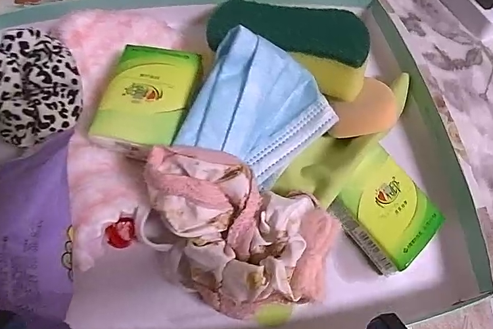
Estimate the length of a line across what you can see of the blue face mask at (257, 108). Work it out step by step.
True size: about 6.6 cm
Opposite edges: (203, 83), (317, 137)
Apparent size = sqrt((317 - 203)^2 + (137 - 83)^2) = 126 px
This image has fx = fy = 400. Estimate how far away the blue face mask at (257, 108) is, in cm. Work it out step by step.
Depth = focal length * true size / apparent size = 400 * 6.6 / 126 = 21.0 cm
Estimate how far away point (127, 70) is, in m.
0.214
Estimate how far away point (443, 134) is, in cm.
21.7
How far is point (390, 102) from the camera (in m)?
0.213
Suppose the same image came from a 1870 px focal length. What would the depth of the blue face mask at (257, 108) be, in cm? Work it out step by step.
Depth = focal length * true size / apparent size = 1870 * 6.6 / 126 = 98.0 cm
